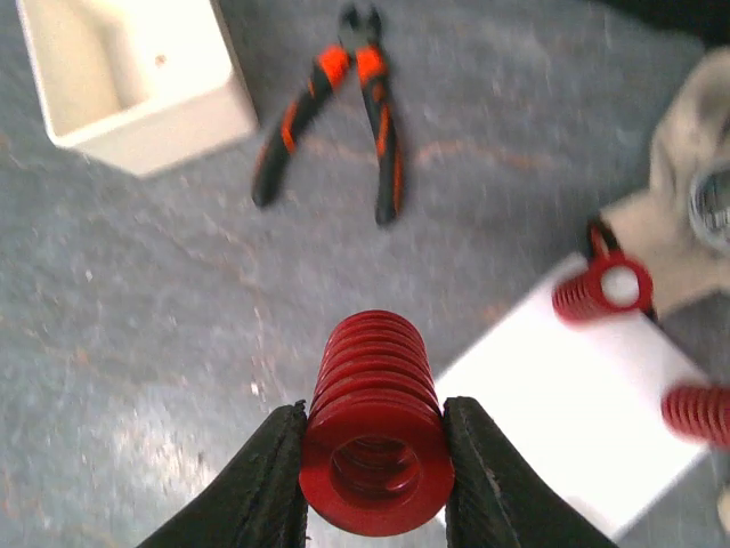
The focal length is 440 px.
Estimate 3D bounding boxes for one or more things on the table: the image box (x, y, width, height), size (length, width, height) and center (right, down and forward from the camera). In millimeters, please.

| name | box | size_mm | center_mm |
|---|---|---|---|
| pliers with orange-black handles | [252, 6, 151, 220] | [147, 92, 19] | [-11, -107, 289] |

